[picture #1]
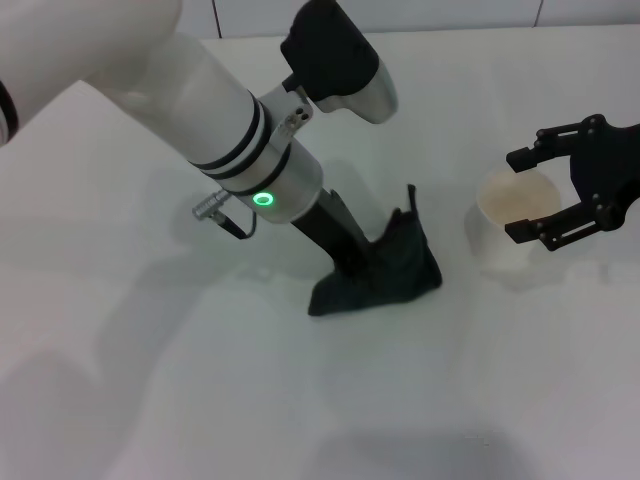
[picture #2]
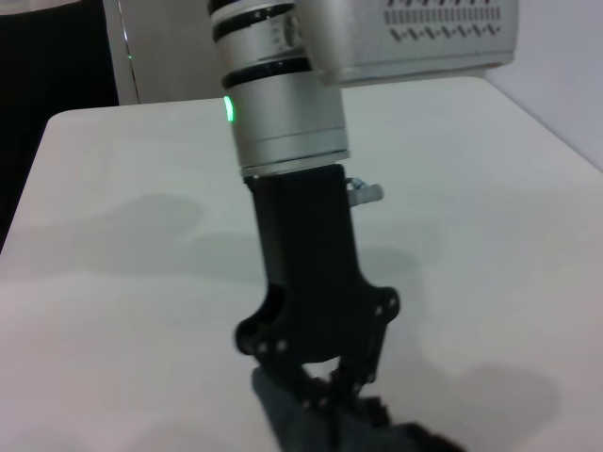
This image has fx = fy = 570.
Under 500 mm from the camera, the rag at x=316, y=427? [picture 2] yep
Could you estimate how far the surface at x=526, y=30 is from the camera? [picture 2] 709 mm
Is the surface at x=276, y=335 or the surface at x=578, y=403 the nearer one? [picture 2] the surface at x=276, y=335
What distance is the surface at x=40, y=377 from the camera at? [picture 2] 395 mm
